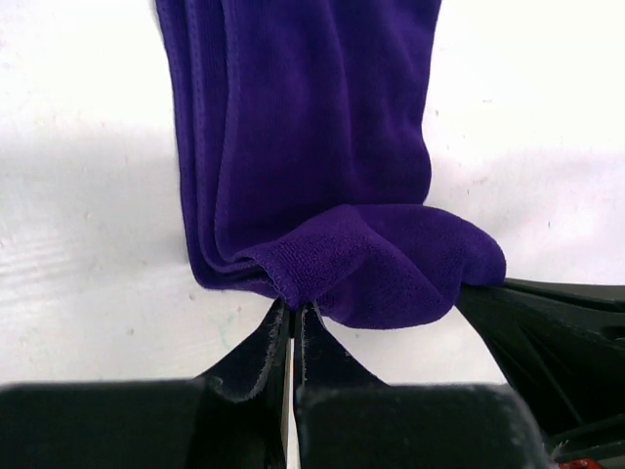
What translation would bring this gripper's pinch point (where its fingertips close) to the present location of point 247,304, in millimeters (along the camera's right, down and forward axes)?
(-36, 17, 87)

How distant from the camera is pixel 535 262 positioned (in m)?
0.351

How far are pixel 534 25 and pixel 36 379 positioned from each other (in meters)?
0.389

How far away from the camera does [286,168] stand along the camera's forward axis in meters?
0.214

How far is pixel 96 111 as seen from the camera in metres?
0.176

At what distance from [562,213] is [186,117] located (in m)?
0.336

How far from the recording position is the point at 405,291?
160 millimetres

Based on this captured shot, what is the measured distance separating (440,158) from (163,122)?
18.3cm

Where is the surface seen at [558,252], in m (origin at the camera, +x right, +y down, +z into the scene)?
(0.230, 0.014, 0.363)

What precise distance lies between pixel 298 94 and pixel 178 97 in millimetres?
62

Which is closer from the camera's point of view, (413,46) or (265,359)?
(265,359)

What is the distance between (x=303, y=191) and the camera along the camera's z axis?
0.727 ft

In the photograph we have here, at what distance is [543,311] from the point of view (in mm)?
164

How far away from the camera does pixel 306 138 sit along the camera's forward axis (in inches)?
8.42

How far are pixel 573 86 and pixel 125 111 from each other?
33.7cm

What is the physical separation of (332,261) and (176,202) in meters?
0.105

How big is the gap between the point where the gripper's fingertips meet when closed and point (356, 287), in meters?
0.024

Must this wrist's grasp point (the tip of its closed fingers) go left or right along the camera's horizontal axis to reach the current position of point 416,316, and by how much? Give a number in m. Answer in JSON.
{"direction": "right", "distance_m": 0.051}

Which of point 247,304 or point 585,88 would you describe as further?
point 585,88

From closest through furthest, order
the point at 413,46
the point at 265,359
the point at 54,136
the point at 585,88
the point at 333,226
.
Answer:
the point at 265,359 → the point at 333,226 → the point at 54,136 → the point at 413,46 → the point at 585,88

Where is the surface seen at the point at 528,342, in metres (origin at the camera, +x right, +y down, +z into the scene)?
(0.097, 0.048, 0.174)

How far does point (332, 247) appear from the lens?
141 mm

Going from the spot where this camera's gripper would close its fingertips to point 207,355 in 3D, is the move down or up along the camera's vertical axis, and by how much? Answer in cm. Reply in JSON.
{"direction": "down", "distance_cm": 4.8}

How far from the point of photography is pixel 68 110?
6.73 inches

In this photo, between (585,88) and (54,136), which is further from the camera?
(585,88)

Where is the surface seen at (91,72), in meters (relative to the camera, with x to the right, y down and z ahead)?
(-0.103, -0.075, 0.171)

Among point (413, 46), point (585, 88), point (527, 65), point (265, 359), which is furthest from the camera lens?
point (585, 88)
